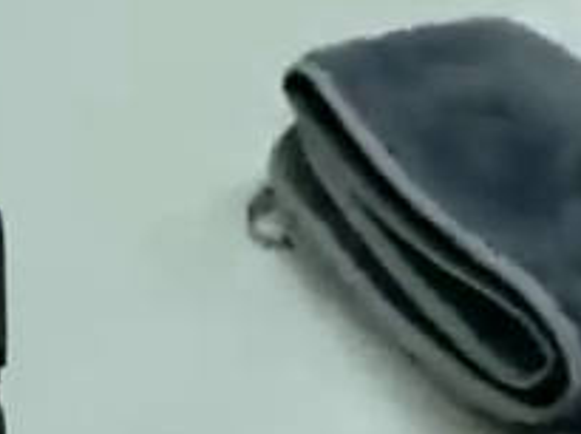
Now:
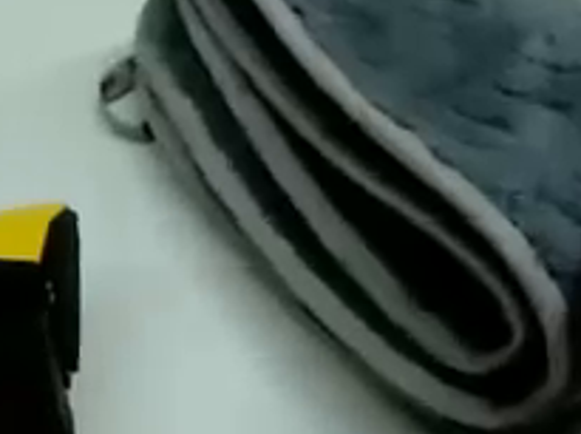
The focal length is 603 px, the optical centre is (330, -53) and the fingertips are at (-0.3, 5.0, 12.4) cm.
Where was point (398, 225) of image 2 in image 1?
[473, 295]
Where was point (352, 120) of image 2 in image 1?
[432, 225]
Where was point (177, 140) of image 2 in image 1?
[309, 245]
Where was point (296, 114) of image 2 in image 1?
[395, 222]
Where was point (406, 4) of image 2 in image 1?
[472, 128]
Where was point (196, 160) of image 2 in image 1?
[326, 258]
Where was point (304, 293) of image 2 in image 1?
[411, 346]
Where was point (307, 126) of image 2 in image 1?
[404, 230]
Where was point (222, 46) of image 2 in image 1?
[337, 177]
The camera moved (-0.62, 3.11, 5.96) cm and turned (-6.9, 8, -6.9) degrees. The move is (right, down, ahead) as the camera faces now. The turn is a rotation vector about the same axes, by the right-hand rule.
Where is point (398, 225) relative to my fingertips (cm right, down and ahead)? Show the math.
Same point in image 1: (473, 295)
Lens distortion: too large to triangulate
Estimated depth ≈ 12.1 cm
Right of the camera ≈ 1.5 cm
Down from the camera ≈ 6.1 cm
From the fingertips = (right, down, depth) − fingertips = (1.5, 6.1, 12.1) − (-0.3, 5.0, 12.4) = (1.8, 1.1, -0.3) cm
Between the fingers? maybe
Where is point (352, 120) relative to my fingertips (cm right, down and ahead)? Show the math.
Same point in image 1: (432, 225)
Lens distortion: too large to triangulate
Estimated depth ≈ 13.1 cm
Right of the camera = (x − centre x) × depth / focal length = (352 − 330) × 13.1 / 603 = 0.5 cm
Down from the camera = (y − centre y) × depth / focal length = (120 − (-53)) × 13.1 / 603 = 3.8 cm
From the fingertips = (right, down, depth) − fingertips = (0.5, 3.8, 13.1) − (-0.3, 5.0, 12.4) = (0.8, -1.2, 0.7) cm
Between the fingers? maybe
